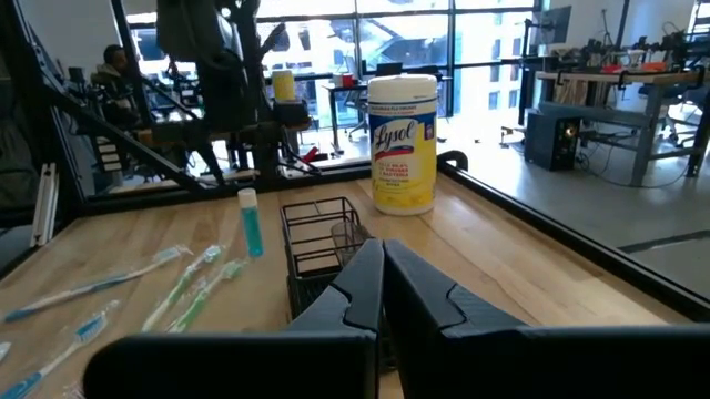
<question>How far must I translate sideways so my jaws align with the white cap @ 245,198?</question>
<answer>14.9 cm left</answer>
<question>would 50 cm of forward travel leave the gripper short of the plastic-wrapped green-bristled toothbrush @ 181,325
True or false?</question>
<answer>false</answer>
<question>How should I move, left or right, to get my gripper in line with the plastic-wrapped green-bristled toothbrush @ 181,325?</question>
<answer>left</answer>
